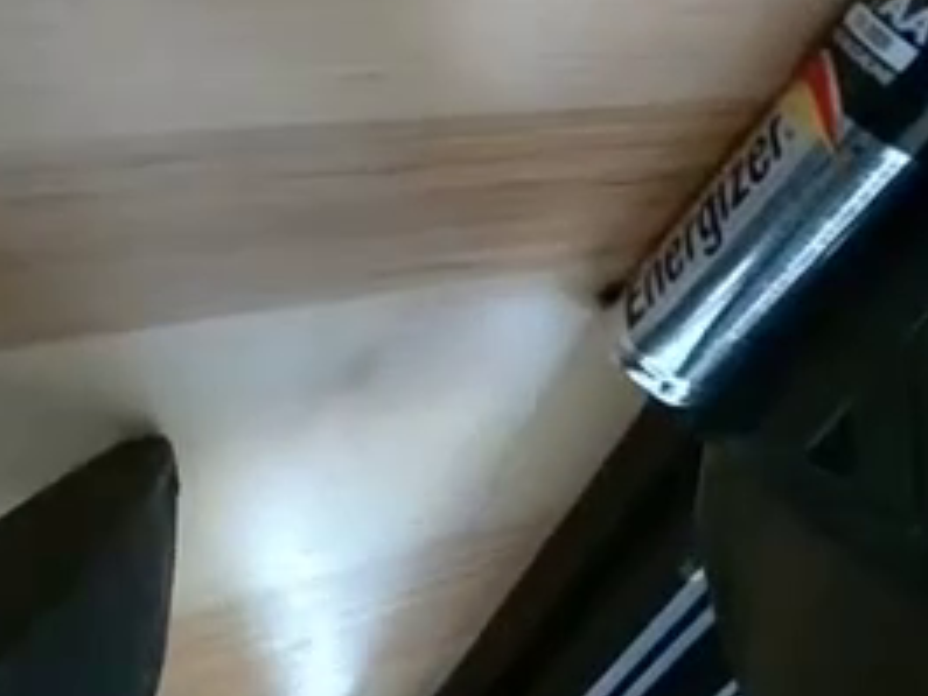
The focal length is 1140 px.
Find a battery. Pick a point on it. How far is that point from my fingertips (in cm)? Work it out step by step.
Where the fingertips would meet: at (433, 487), depth ≈ 10.9 cm
Battery: at (898, 71), depth ≈ 10.2 cm
Ahead = object depth - fingertip depth = 10.2 - 10.9 = -0.7 cm
Right of the fingertips ≈ 4.1 cm
Down from the fingertips ≈ -3.9 cm
Distance = √(ahead² + right² + down²) = √((-0.7)² + 4.1² + (-3.9)²) = 5.7 cm
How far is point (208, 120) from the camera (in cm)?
7.7
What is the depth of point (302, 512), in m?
0.127
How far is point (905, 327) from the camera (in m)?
0.117
